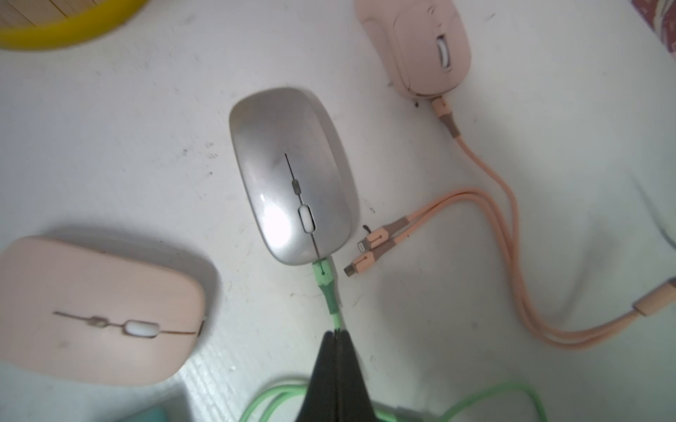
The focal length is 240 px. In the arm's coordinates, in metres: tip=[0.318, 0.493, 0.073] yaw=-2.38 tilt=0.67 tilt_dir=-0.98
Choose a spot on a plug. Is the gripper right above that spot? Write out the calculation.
Plug: at (324, 274)
Going straight down, the gripper lands at: (325, 311)
Error right in the image ≈ -0.001 m
Error up in the image ≈ 0.022 m
Image right, in the arm's axes = (cos(yaw), sin(yaw)) = (cos(-2.38), sin(-2.38)) = (-0.724, -0.690)
Image up, in the arm's axes = (-sin(yaw), cos(yaw)) = (0.690, -0.724)
Move = error right · image right + error up · image up = -0.001 · (-0.724, -0.690) + 0.022 · (0.690, -0.724) = (0.016, -0.015) m
Target = tip + move = (0.318, 0.493) + (0.016, -0.015) = (0.334, 0.478) m
Length of the move = √(0.016² + (-0.015)²) = 0.022 m
Lined up (within 0.02 m)? 0.022 ≥ 0.02, so no
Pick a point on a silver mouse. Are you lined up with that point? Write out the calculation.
Silver mouse: at (293, 175)
Going straight down, the gripper lands at: (325, 311)
Error right in the image ≈ -0.022 m
Error up in the image ≈ 0.078 m
Image right, in the arm's axes = (cos(yaw), sin(yaw)) = (cos(-2.38), sin(-2.38)) = (-0.724, -0.690)
Image up, in the arm's axes = (-sin(yaw), cos(yaw)) = (0.690, -0.724)
Move = error right · image right + error up · image up = -0.022 · (-0.724, -0.690) + 0.078 · (0.690, -0.724) = (0.070, -0.041) m
Target = tip + move = (0.318, 0.493) + (0.070, -0.041) = (0.388, 0.452) m
Length of the move = √(0.070² + (-0.041)²) = 0.081 m
Lined up (within 0.02 m)? 0.081 ≥ 0.02, so no
